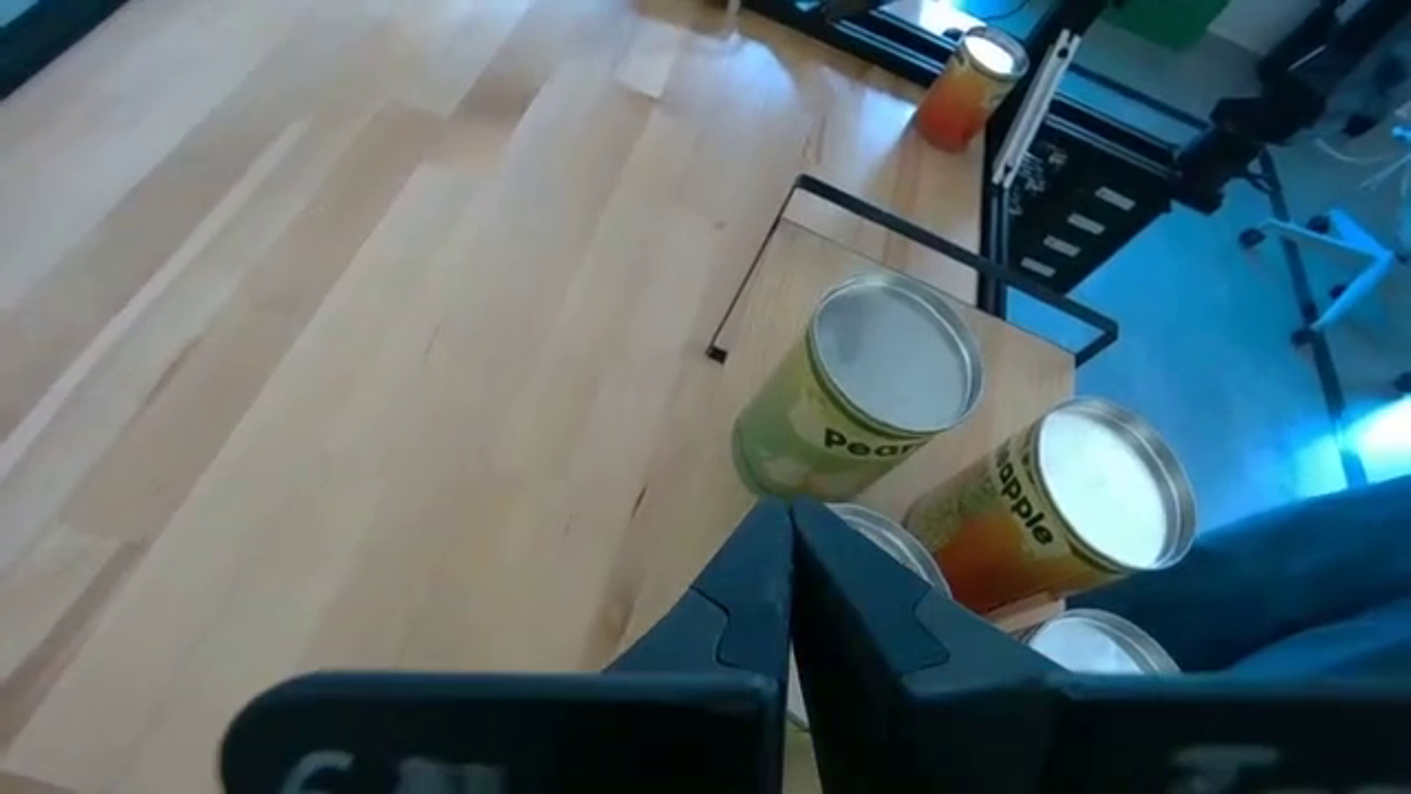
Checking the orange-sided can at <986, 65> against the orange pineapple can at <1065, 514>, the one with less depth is the orange pineapple can.
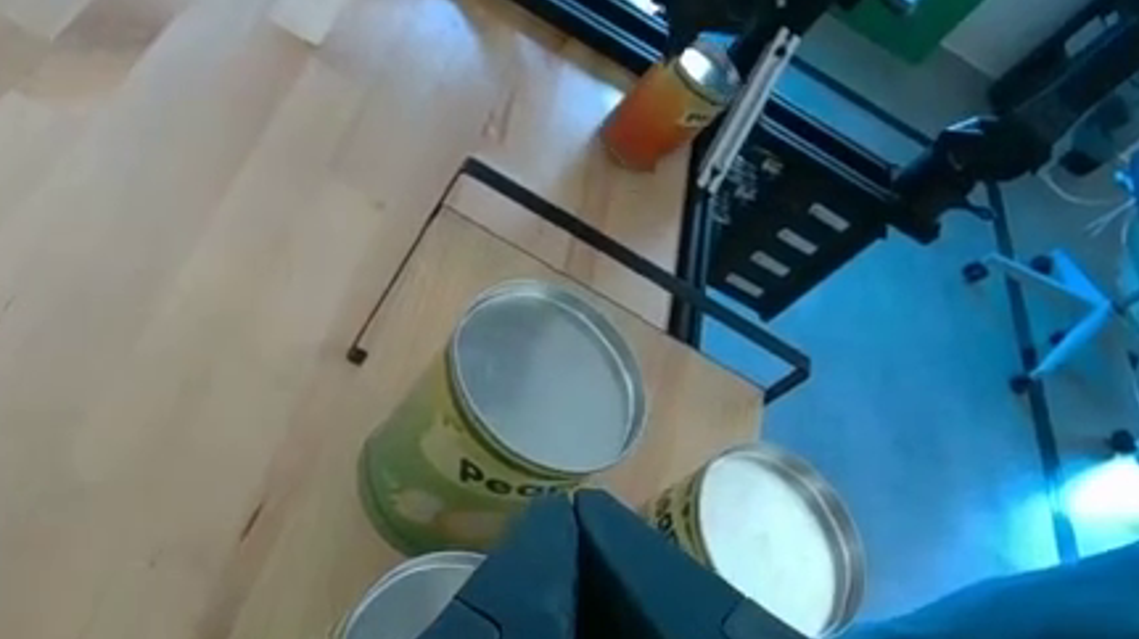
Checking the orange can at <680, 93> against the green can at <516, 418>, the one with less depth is the green can.
